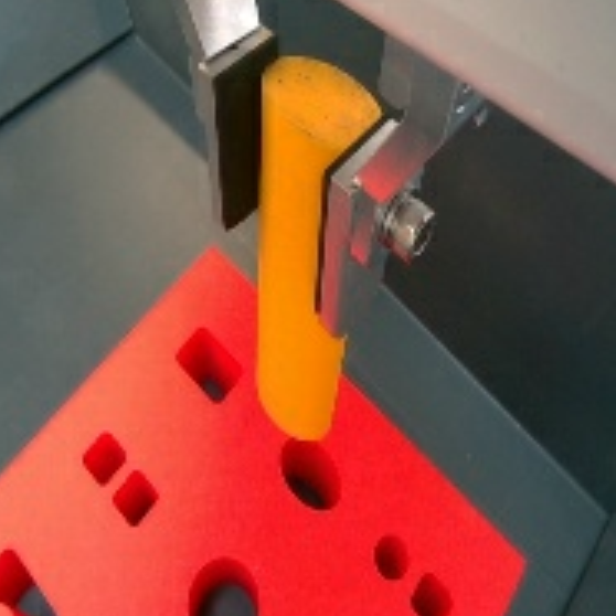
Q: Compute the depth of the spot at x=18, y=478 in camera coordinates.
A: The depth is 25.9 cm.
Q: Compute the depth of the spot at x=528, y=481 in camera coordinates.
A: The depth is 34.8 cm.
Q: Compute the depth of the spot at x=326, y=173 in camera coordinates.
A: The depth is 12.6 cm.
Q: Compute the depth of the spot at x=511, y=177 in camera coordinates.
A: The depth is 31.6 cm.
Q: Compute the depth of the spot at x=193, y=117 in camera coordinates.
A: The depth is 45.1 cm.
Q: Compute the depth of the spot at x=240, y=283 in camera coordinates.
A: The depth is 32.6 cm.
